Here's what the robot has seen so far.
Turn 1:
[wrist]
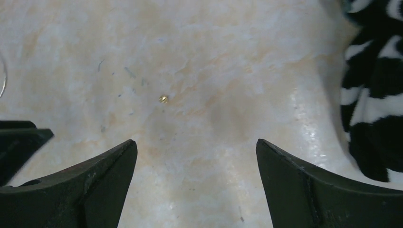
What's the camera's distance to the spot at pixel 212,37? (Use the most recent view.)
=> Looks like 27.1cm.
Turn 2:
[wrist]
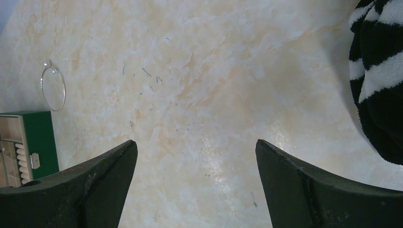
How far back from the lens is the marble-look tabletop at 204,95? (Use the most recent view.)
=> 29.3cm or so.
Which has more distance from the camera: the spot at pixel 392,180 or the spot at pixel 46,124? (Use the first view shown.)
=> That's the spot at pixel 46,124.
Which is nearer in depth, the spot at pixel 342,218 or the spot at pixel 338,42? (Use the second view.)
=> That's the spot at pixel 342,218.
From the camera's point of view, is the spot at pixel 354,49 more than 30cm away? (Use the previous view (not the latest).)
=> no
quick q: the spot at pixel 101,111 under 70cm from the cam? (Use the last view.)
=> yes
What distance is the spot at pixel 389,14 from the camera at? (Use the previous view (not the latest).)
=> Around 17.7cm.
